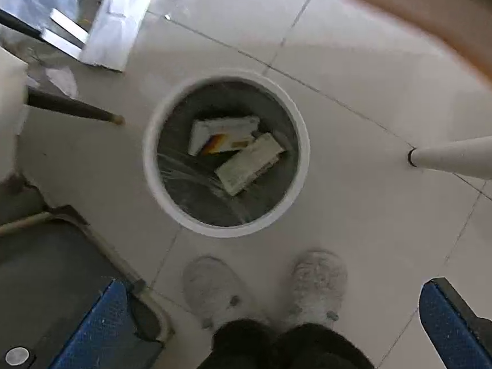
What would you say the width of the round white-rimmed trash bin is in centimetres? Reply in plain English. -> Edge to edge, the round white-rimmed trash bin spans 24.7 centimeters.
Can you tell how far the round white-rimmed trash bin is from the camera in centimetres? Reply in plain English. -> In camera coordinates, the round white-rimmed trash bin has a depth of 58.9 centimeters.
